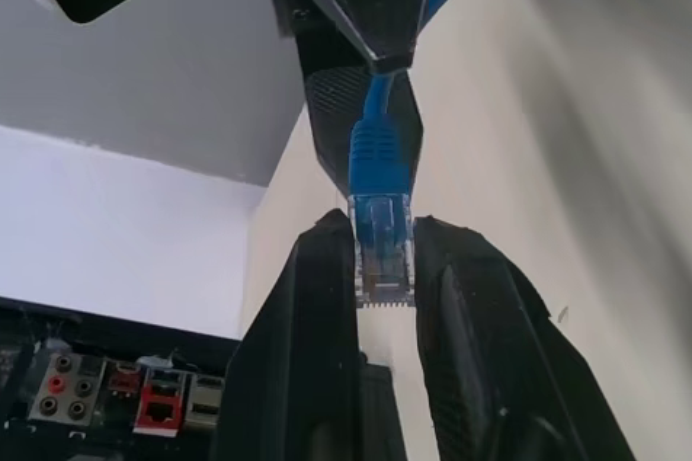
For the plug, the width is 1.0 cm.
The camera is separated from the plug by 9.6 cm.
